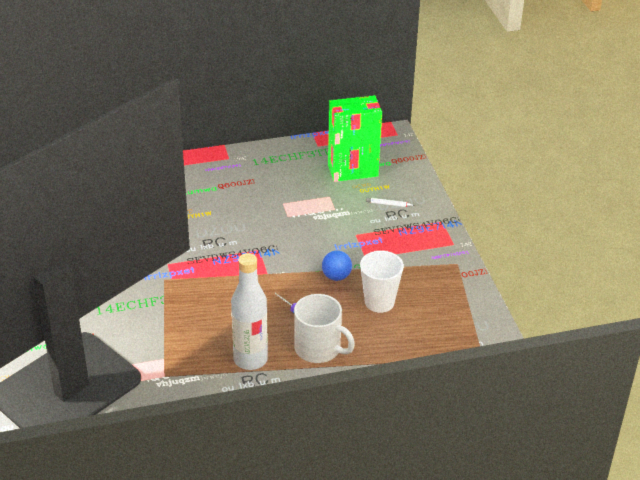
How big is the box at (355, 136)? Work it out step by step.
Actual span ~ 17.2 cm
Edge pixels: (355, 98), (355, 178)
Span in pixels = 178 - 98 = 80 px
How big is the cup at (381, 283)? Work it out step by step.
Actual span ~ 11.0 cm
Edge pixels: (381, 251), (381, 311)
Span in pixels = 311 - 251 = 60 px
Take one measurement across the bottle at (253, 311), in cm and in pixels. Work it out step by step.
Actual span ~ 5.7 cm
Edge pixels: (232, 311), (266, 311)
Span in pixels = 266 - 232 = 34 px
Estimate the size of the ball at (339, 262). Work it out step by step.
Actual span ~ 5.6 cm
Edge pixels: (326, 276), (347, 255)
Span in pixels = sqrt((347 - 326)**2 + (276 - 255)**2) = 30 px
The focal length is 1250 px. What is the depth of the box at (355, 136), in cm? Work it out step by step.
Depth = focal length * actual span / span in pixels = 1250 * 17.2 / 80 = 268.8 cm
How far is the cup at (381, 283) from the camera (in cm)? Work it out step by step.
Depth = focal length * actual span / span in pixels = 1250 * 11.0 / 60 = 229.2 cm
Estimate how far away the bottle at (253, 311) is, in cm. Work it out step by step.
Depth = focal length * actual span / span in pixels = 1250 * 5.7 / 34 = 209.6 cm
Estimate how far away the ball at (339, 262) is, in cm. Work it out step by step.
Depth = focal length * actual span / span in pixels = 1250 * 5.6 / 30 = 233.3 cm
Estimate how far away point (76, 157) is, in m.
1.892
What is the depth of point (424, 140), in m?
4.145
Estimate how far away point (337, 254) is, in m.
2.328
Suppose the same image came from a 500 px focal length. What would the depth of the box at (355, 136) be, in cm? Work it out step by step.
Depth = focal length * actual span / span in pixels = 500 * 17.2 / 80 = 107.5 cm
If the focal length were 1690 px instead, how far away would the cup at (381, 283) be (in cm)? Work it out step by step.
Depth = focal length * actual span / span in pixels = 1690 * 11.0 / 60 = 309.8 cm
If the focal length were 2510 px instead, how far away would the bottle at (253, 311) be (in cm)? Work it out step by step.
Depth = focal length * actual span / span in pixels = 2510 * 5.7 / 34 = 420.8 cm
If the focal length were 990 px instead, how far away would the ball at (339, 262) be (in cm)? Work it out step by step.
Depth = focal length * actual span / span in pixels = 990 * 5.6 / 30 = 184.8 cm
